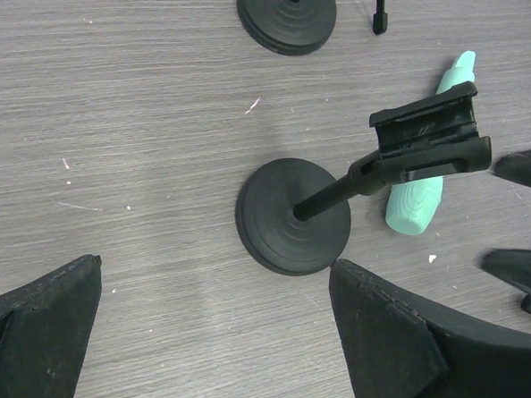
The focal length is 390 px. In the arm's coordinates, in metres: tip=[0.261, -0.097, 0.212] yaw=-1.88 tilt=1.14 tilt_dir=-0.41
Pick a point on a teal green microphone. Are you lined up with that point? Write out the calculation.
Teal green microphone: pixel (423, 192)
Spot straight below the gripper: (169, 293)
Offset right in the image ≈ 0.226 m
Offset up in the image ≈ 0.091 m
Image right, in the arm's axes = (cos(yaw), sin(yaw)) = (cos(-1.88), sin(-1.88)) = (-0.304, -0.953)
Image up, in the arm's axes = (-sin(yaw), cos(yaw)) = (0.953, -0.304)
Move = offset right × image right + offset up × image up = 0.226 × (-0.304, -0.953) + 0.091 × (0.953, -0.304) = (0.018, -0.243) m
New position = tip + move = (0.261, -0.097) + (0.018, -0.243) = (0.279, -0.340) m
Length of the move = √(0.018² + (-0.243)²) = 0.244 m
Lined up (within 0.02 m)? 0.244 ≥ 0.02, so no
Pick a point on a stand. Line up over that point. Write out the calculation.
Stand: pixel (293, 215)
Spot straight below the gripper: (169, 293)
Offset right in the image ≈ 0.107 m
Offset up in the image ≈ 0.070 m
Image right, in the arm's axes = (cos(yaw), sin(yaw)) = (cos(-1.88), sin(-1.88)) = (-0.304, -0.953)
Image up, in the arm's axes = (-sin(yaw), cos(yaw)) = (0.953, -0.304)
Move = offset right × image right + offset up × image up = 0.107 × (-0.304, -0.953) + 0.070 × (0.953, -0.304) = (0.034, -0.123) m
New position = tip + move = (0.261, -0.097) + (0.034, -0.123) = (0.295, -0.220) m
Length of the move = √(0.034² + (-0.123)²) = 0.128 m
Lined up before moving (within 0.02 m)? 0.128 ≥ 0.02, so no
